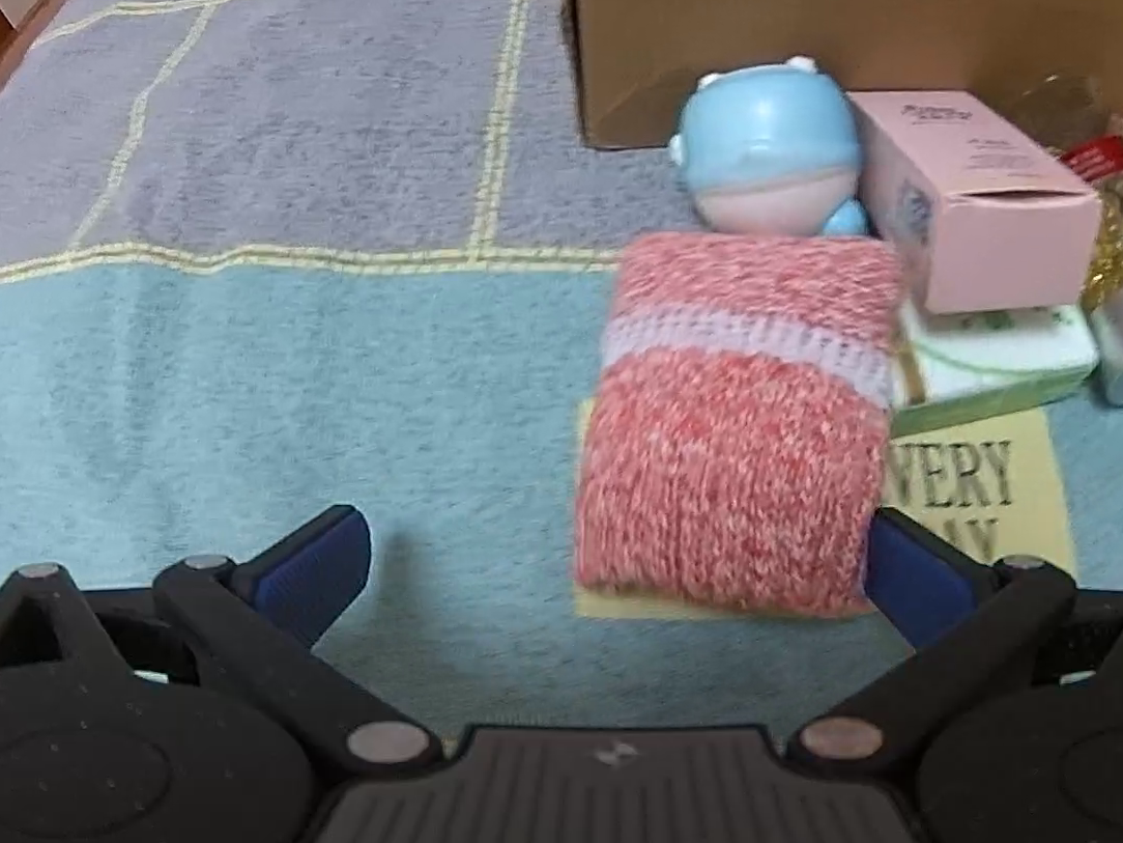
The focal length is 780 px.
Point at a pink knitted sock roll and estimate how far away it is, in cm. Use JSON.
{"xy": [738, 421], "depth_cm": 14.1}
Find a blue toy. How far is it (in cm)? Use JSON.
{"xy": [764, 151], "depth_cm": 17.3}
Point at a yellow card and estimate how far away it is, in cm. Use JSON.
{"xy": [985, 495], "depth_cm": 16.7}
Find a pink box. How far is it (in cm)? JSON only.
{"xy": [977, 194], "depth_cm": 14.1}
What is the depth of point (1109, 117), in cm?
20.6
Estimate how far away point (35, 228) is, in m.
0.218
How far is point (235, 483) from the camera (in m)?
0.170
